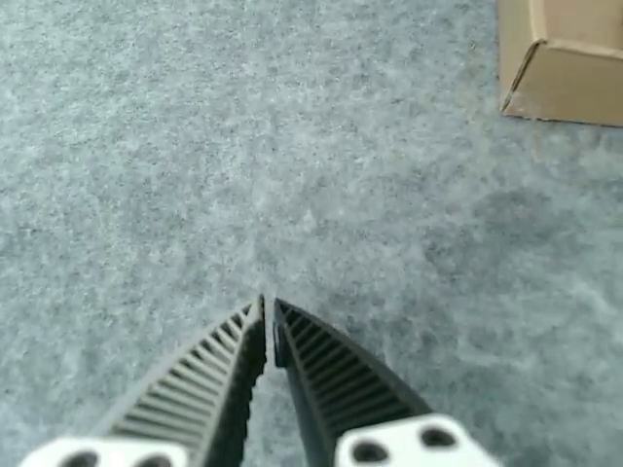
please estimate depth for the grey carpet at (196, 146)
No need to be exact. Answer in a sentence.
The range from the camera to the grey carpet at (196, 146) is 198 mm.
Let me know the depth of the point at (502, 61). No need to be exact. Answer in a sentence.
The point at (502, 61) is at a depth of 196 mm.
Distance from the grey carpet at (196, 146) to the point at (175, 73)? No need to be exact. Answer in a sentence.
As the crow flies, the point at (175, 73) to the grey carpet at (196, 146) is 46 mm.
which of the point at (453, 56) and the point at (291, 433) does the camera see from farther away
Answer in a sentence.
Of the point at (453, 56) and the point at (291, 433), the one sitting further away is the point at (453, 56).
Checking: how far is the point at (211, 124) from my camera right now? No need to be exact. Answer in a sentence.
The point at (211, 124) lies at roughly 202 mm from the camera.
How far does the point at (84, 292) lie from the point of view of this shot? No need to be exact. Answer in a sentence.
The z-distance from the camera to the point at (84, 292) is 174 mm.
